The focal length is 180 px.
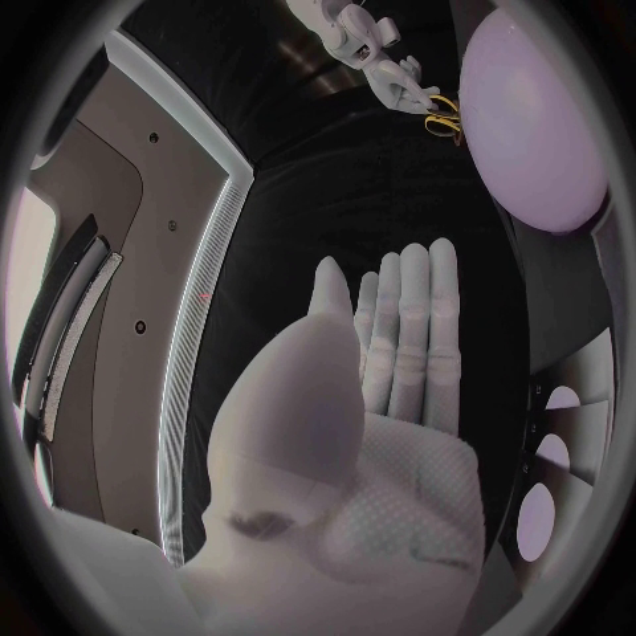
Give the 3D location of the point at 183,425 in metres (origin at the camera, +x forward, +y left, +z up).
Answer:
(1.142, 1.141, -0.721)

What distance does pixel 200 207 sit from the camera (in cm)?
115.8

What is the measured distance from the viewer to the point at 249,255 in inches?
46.76

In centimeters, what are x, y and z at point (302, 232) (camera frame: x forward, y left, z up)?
(97.1, 9.8, 39.0)

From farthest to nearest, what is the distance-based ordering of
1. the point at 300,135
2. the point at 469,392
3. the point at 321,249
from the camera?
the point at 300,135 > the point at 321,249 > the point at 469,392

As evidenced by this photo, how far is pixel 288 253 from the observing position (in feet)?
3.236

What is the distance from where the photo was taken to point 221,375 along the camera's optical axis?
3.367ft

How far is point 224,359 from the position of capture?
41.26 inches

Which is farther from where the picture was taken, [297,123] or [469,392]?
[297,123]

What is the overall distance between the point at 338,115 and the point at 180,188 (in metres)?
1.245

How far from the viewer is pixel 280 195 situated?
3.939ft

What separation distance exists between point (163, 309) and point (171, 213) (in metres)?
0.564

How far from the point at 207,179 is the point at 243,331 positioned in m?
1.102

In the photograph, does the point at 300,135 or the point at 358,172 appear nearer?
the point at 358,172

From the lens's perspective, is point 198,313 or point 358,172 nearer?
point 358,172

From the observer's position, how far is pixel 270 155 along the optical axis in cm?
138.5

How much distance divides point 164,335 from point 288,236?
42.55 inches

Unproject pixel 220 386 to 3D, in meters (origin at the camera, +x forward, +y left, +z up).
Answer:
(1.013, 0.635, -0.347)

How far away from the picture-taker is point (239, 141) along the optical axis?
125.5cm

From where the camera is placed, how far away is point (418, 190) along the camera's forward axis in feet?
2.233

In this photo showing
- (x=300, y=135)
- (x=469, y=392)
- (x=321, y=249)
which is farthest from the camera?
(x=300, y=135)

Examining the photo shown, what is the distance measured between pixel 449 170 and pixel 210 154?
5.591 ft

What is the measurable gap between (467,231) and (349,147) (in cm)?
84.9
